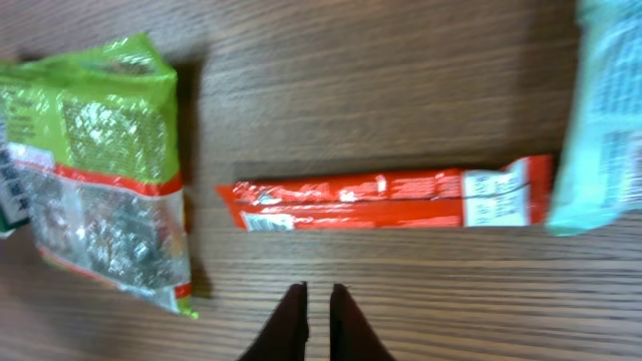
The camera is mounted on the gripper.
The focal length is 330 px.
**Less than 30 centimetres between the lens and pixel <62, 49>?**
yes

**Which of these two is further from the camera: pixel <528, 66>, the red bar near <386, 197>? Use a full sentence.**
Of pixel <528, 66> and the red bar near <386, 197>, the one with the larger depth is the red bar near <386, 197>.

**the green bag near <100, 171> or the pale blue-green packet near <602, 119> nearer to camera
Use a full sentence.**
Measured from the camera, the closer of the green bag near <100, 171> and the pale blue-green packet near <602, 119> is the pale blue-green packet.

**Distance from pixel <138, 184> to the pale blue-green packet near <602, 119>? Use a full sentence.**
The distance of the pale blue-green packet near <602, 119> from pixel <138, 184> is about 20.5 centimetres.

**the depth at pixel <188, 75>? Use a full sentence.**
The estimated depth of pixel <188, 75> from the camera is 17.2 centimetres.

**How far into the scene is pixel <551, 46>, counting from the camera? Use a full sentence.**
The range from the camera to pixel <551, 46> is 12.0 centimetres.

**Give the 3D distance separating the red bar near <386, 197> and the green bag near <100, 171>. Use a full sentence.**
The red bar near <386, 197> and the green bag near <100, 171> are 16.0 centimetres apart.

